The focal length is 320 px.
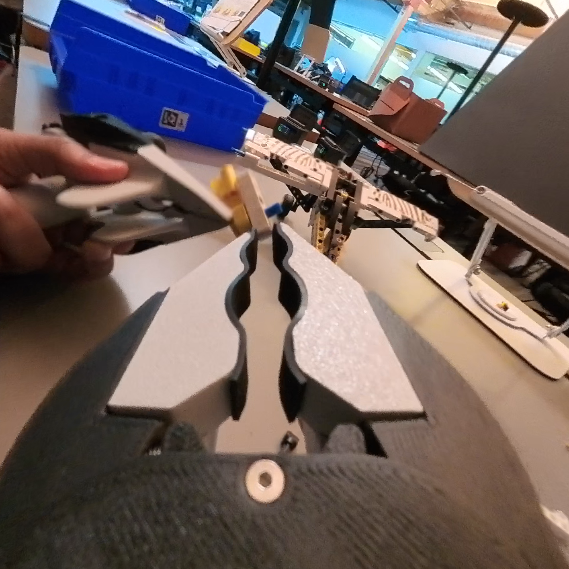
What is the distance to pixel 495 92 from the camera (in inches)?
19.13

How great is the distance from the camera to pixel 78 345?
183 mm

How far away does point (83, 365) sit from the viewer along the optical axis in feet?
0.234

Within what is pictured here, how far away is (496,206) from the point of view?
43.4 centimetres

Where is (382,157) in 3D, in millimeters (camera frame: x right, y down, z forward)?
(629, -843, 2092)

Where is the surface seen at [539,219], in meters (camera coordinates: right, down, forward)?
(0.312, -0.084, 0.413)

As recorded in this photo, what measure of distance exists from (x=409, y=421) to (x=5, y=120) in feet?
2.610

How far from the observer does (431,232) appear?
1.277 feet

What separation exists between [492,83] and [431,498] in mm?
632

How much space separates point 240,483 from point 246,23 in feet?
4.386

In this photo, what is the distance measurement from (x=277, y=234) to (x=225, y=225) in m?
0.050

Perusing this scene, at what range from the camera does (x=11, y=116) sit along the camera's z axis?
0.555 m

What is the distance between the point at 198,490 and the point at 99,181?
15.3 centimetres

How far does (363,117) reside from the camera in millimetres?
2260

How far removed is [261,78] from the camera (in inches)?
62.06

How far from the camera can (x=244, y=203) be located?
0.151 meters

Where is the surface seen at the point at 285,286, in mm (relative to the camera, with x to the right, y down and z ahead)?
(0, 0, 106)

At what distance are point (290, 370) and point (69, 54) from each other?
0.471 m
